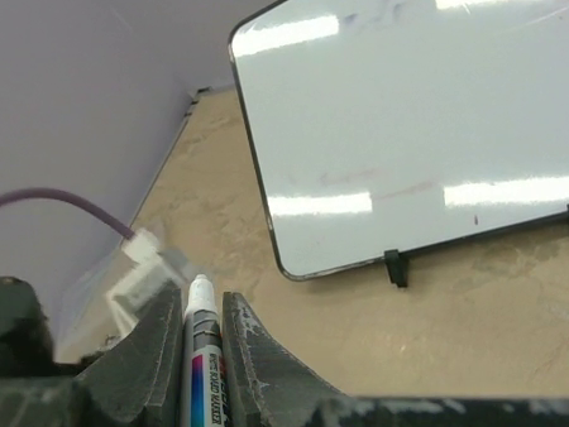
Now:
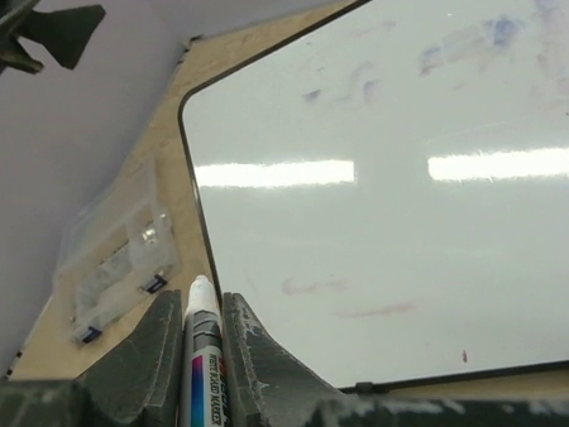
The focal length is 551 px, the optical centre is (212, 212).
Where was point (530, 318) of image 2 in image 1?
out of view
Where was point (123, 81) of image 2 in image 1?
[128, 136]
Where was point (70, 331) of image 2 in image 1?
hidden
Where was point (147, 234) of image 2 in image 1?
hidden
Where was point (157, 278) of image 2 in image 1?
hidden
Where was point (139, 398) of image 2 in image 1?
on the gripper
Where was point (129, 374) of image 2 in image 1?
on the gripper
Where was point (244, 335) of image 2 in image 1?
on the gripper
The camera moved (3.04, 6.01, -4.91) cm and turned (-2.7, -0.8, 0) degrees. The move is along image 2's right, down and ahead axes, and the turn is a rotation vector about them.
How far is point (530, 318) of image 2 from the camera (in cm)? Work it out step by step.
Match in image 1: out of view, so can't triangulate
Depth ~ 36.0 cm
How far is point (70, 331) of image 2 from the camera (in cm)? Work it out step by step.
Match in image 1: hidden, so can't triangulate
Depth ~ 73.7 cm
